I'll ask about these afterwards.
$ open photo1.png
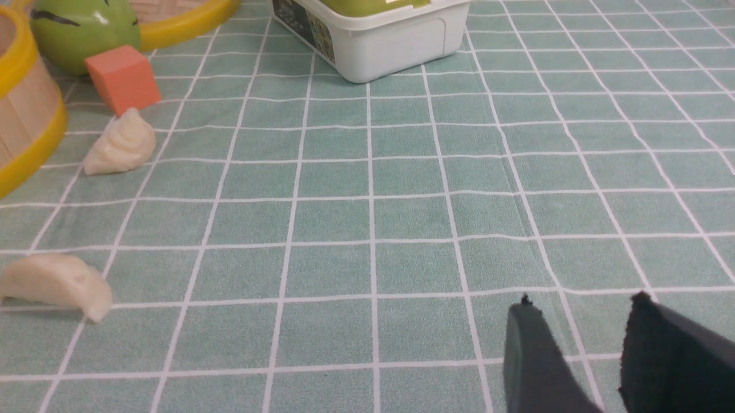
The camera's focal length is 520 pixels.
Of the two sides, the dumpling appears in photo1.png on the left.
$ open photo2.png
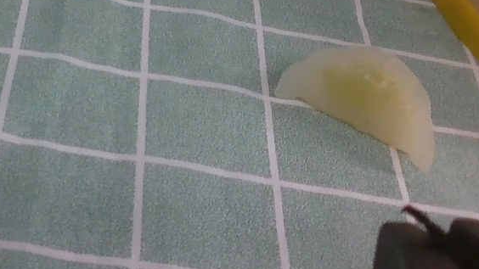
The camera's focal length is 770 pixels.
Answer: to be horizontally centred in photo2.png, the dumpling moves left.
